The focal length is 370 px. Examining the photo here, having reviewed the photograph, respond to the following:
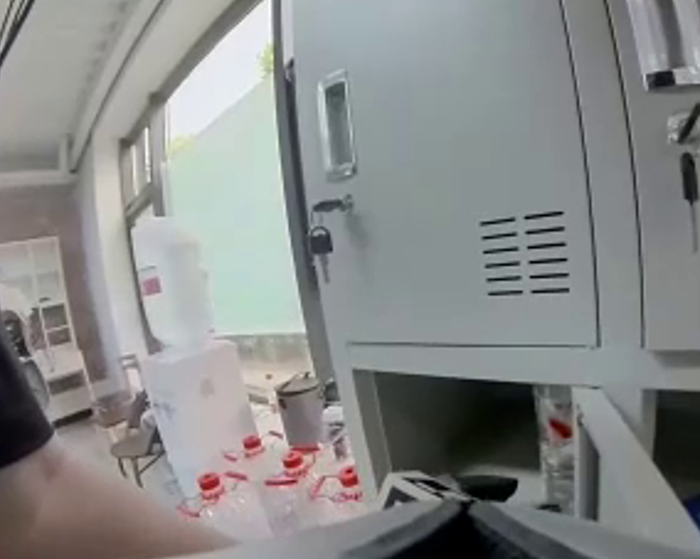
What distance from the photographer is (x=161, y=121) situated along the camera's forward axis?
3.220m

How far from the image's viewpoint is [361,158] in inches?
14.10

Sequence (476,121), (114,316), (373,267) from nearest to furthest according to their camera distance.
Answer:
(476,121), (373,267), (114,316)

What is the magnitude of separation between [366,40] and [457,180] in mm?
177

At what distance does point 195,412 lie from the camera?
1.344 meters

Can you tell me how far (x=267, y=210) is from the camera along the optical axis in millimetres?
2079

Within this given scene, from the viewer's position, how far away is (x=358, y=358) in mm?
401

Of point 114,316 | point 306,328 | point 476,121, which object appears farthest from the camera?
point 114,316

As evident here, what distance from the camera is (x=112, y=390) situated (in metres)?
3.466

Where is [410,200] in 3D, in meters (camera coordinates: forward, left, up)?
(0.323, -0.051, 0.070)

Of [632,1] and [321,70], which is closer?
[632,1]

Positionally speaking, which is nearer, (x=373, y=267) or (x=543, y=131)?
(x=543, y=131)

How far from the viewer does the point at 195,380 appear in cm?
135.8

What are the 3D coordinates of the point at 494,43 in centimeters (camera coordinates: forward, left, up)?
(25.1, -10.0, 18.6)

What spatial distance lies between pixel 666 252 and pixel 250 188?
2.213 meters

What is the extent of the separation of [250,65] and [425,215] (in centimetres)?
227.3

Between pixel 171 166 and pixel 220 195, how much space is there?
989 millimetres

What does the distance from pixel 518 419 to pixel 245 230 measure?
1987 millimetres

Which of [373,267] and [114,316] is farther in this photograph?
[114,316]

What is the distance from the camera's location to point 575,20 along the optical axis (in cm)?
20.4

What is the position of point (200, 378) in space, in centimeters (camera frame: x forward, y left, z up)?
(136.8, 56.1, -34.9)

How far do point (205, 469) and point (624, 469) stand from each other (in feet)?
4.909

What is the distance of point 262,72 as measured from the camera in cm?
203.5
